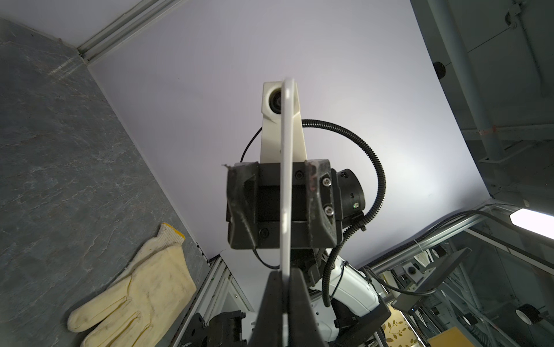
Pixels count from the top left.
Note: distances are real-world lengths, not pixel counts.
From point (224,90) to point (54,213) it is 470mm.
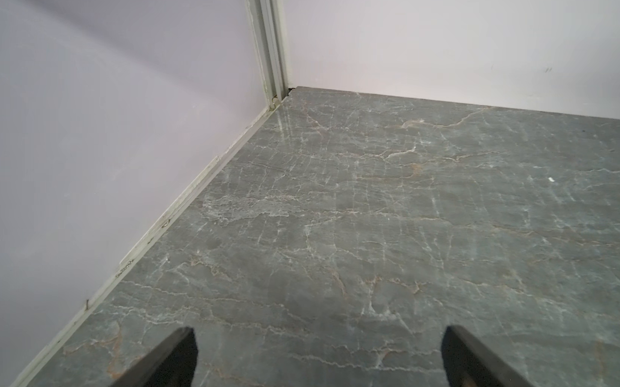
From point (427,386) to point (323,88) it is 404mm.
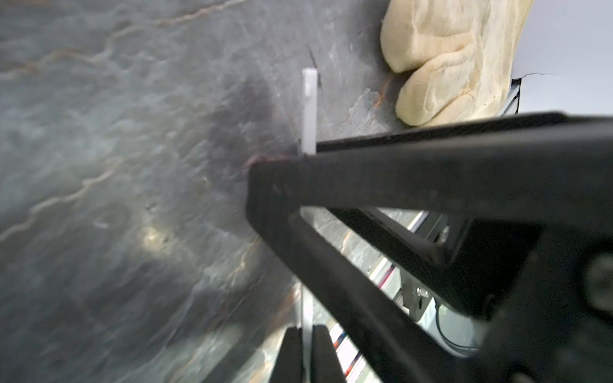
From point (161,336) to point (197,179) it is 43mm.
